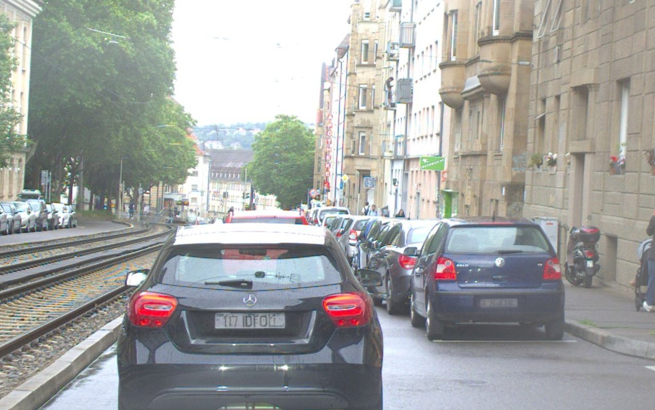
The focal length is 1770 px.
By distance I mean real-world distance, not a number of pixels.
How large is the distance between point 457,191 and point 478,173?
973 cm

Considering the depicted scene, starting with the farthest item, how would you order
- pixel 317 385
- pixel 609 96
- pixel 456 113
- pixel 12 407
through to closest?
pixel 456 113 > pixel 609 96 > pixel 12 407 > pixel 317 385

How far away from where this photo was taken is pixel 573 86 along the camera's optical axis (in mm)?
41648

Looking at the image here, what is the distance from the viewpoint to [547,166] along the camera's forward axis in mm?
44614

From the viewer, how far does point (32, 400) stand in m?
12.6

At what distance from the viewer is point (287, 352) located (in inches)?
433

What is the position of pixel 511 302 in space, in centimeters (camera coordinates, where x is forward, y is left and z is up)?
(2038, -212, -112)

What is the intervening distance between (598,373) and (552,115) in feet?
92.6

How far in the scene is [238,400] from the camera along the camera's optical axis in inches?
433

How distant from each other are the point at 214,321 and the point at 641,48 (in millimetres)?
23929

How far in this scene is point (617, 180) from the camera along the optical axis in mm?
35255

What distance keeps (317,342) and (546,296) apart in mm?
9774

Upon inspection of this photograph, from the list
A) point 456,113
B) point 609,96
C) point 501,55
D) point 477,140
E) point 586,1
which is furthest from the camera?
point 456,113

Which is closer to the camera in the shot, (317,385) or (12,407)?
(317,385)

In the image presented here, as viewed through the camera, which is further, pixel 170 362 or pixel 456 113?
pixel 456 113

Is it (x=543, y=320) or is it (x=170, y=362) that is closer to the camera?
(x=170, y=362)

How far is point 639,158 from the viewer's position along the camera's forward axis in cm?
3342

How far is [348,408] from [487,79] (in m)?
48.9

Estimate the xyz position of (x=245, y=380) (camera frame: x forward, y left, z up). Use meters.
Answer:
(10.92, 0.50, -1.08)

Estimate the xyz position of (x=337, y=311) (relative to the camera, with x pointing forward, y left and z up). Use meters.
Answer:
(11.01, -0.06, -0.66)

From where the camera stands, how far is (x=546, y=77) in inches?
1933

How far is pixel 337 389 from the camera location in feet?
36.0

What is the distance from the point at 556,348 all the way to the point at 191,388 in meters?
9.56
